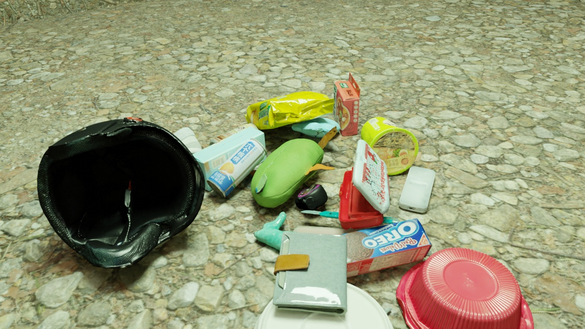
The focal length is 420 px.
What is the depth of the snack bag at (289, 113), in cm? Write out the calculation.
Endpoints: (246, 119), (333, 98)
Real size ≈ 22.2 cm
Size in pixels = sqrt((333 - 246)^2 + (119 - 98)^2) = 89 px
Distance from the camera = focal length * real size / size in pixels = 420 * 22.2 / 89 = 104.8 cm
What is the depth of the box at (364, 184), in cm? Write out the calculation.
Endpoints: (363, 139), (361, 228)
Real size ≈ 16.0 cm
Size in pixels = sqrt((363 - 361)^2 + (228 - 139)^2) = 89 px
Distance from the camera = focal length * real size / size in pixels = 420 * 16.0 / 89 = 75.5 cm
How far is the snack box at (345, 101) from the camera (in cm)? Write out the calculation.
Endpoints: (349, 73), (348, 136)
Real size ≈ 16.2 cm
Size in pixels = sqrt((349 - 348)^2 + (136 - 73)^2) = 63 px
Distance from the camera = focal length * real size / size in pixels = 420 * 16.2 / 63 = 108.0 cm
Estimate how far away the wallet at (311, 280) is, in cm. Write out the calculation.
Endpoints: (310, 233), (310, 311)
Real size ≈ 11.3 cm
Size in pixels = 311 - 233 = 78 px
Distance from the camera = focal length * real size / size in pixels = 420 * 11.3 / 78 = 60.8 cm
